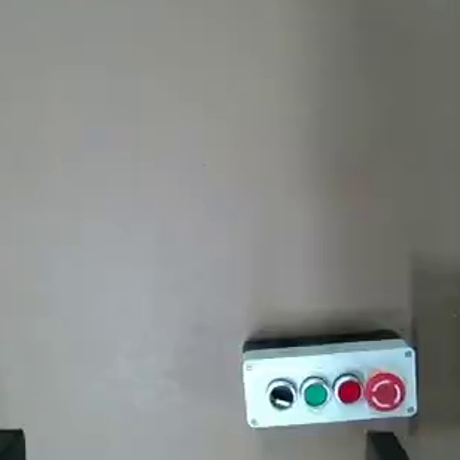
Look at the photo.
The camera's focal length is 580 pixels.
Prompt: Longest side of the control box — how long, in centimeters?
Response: 17.2

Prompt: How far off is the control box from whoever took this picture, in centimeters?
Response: 57.1

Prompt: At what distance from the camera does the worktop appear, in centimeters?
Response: 60.7

